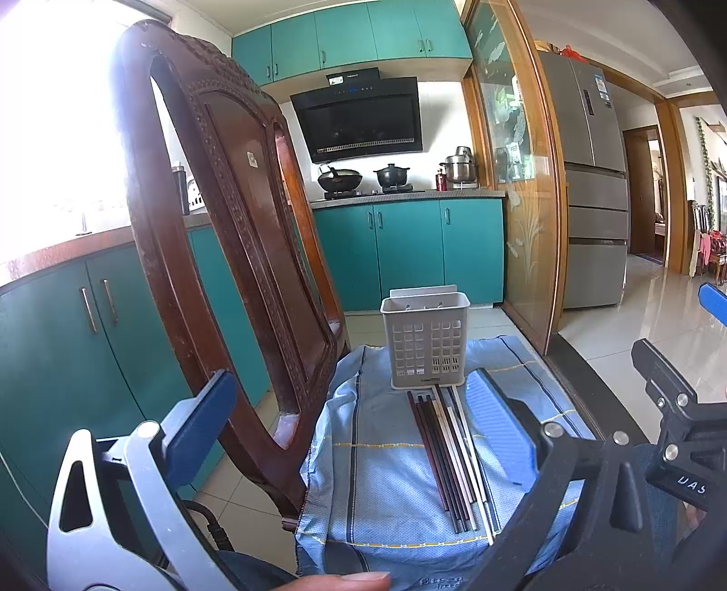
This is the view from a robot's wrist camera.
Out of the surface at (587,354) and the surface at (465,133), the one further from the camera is the surface at (465,133).
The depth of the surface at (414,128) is 184 cm.
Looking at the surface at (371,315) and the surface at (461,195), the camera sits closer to the surface at (461,195).
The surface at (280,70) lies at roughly 154 cm from the camera.
